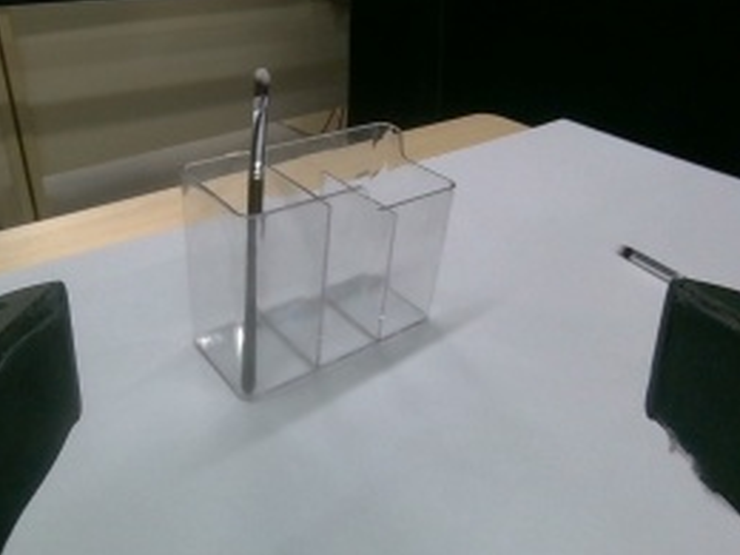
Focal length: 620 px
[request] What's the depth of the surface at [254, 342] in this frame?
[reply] 11 inches
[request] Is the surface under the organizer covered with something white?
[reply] Yes, a white sheet covers most of the table under it.
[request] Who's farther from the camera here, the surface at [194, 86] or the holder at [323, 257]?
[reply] The surface at [194, 86]
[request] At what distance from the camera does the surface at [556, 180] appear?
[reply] 22 inches
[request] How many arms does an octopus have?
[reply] An octopus has eight arms.
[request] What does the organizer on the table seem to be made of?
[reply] It seems to be made of clear plastic.
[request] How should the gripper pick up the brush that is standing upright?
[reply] Grip it gently by the part of the handle above the rim and lift it straight up.
